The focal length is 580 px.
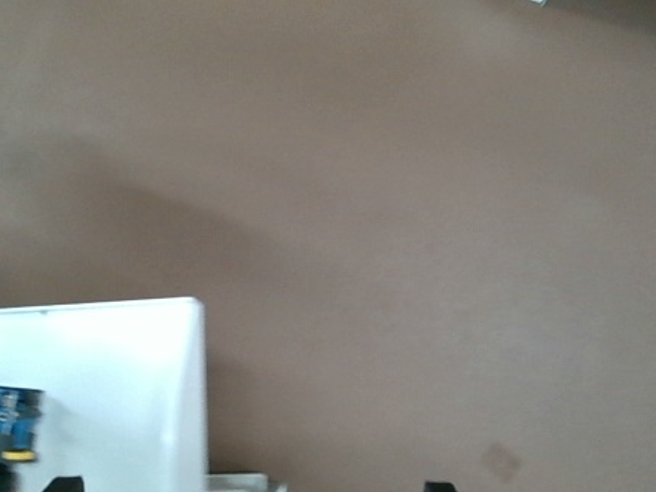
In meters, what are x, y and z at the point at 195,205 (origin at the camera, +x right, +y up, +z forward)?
(-0.129, 0.039, 0.558)

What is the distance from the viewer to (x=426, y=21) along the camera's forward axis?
0.58m

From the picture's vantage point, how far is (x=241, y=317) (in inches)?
21.00

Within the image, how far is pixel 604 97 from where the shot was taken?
0.55 m

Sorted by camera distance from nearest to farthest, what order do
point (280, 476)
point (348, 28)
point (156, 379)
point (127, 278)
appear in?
point (156, 379), point (280, 476), point (127, 278), point (348, 28)

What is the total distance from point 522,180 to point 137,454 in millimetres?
409

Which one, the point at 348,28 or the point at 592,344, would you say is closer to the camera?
the point at 592,344

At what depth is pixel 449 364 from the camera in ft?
1.68

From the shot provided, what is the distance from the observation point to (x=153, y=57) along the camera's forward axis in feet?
1.95

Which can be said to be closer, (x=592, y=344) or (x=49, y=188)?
(x=592, y=344)

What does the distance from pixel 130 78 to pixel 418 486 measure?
0.49 meters

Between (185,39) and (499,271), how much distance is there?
387 millimetres

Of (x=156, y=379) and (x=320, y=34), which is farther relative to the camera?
(x=320, y=34)

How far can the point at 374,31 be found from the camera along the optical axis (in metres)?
0.58

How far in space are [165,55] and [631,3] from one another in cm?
45.4

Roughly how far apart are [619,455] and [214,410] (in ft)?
1.16

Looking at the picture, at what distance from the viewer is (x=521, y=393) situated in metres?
0.50

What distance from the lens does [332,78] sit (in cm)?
57.6

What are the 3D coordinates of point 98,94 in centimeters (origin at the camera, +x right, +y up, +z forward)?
(-23.6, 15.6, 59.0)

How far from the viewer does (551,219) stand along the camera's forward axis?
533 mm

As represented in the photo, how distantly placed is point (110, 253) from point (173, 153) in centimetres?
11.6

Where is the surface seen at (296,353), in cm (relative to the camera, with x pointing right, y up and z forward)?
(-2.9, -9.9, 52.4)

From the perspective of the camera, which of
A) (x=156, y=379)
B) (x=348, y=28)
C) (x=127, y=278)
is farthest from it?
(x=348, y=28)
